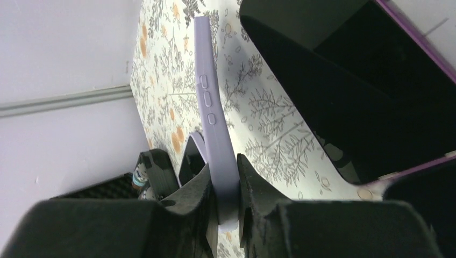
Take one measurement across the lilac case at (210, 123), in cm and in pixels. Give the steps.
True span ≈ 1.1 cm
Opposite edges: (202, 125), (225, 121)
Apparent span = √((225 − 202)² + (125 − 121)²) = 23 px
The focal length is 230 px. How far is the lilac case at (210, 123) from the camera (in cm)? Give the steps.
Distance = focal length × true span ÷ apparent span = 230 × 1.1 ÷ 23 = 11.0 cm
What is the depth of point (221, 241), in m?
0.347
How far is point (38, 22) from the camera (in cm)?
38.8
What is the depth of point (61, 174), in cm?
61.3
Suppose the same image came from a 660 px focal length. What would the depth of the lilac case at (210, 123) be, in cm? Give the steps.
Distance = focal length × true span ÷ apparent span = 660 × 1.1 ÷ 23 = 31.6 cm
